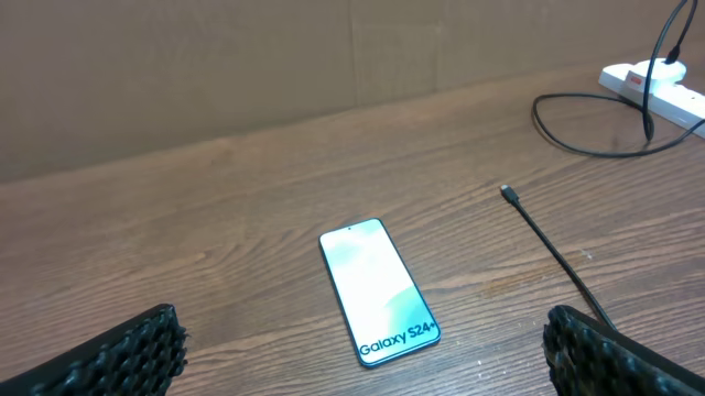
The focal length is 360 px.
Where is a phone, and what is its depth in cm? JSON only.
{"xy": [392, 326], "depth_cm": 32.0}
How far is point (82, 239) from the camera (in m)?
0.452
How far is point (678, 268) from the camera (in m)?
0.346
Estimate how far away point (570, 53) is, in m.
0.676
